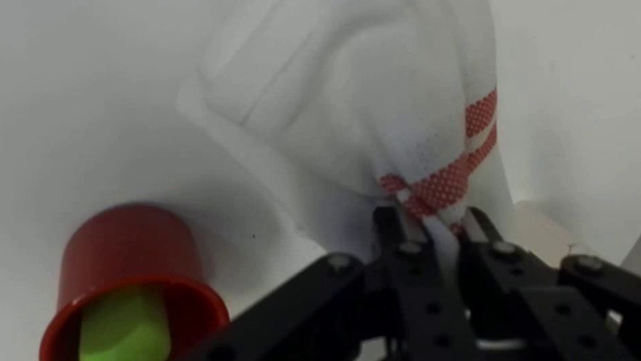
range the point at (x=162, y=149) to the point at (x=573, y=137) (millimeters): 332
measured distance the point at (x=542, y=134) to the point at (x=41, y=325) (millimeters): 390
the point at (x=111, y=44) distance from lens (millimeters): 254
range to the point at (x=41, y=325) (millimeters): 325
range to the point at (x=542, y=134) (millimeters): 402
